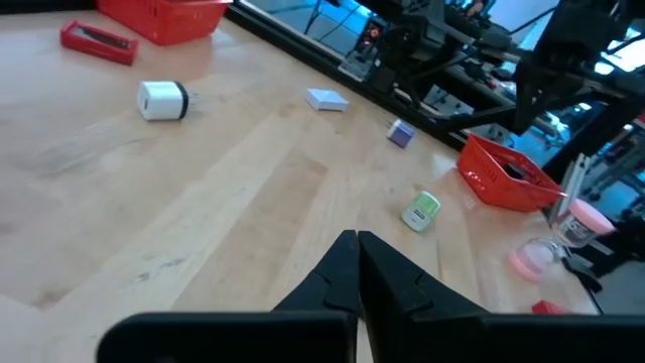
Measured in 3D, the distance from the point at (543, 174) to the point at (341, 214) is 410 mm.
Measured in 3D, the distance from the point at (263, 210) to the point at (488, 171) is 358 mm.
Measured in 3D, the distance from the point at (417, 19) to the point at (514, 201) is 322 mm.
Seen from the camera, the point at (488, 171) lies at a depth of 477 mm.
In camera coordinates, the point at (514, 201) has a depth of 479 mm.
Looking at the point at (543, 174) and the point at (263, 210), the camera sits closer to the point at (263, 210).
The range from the camera to the point at (511, 172) is 547 mm.
The point at (417, 19) is at a depth of 525 mm.
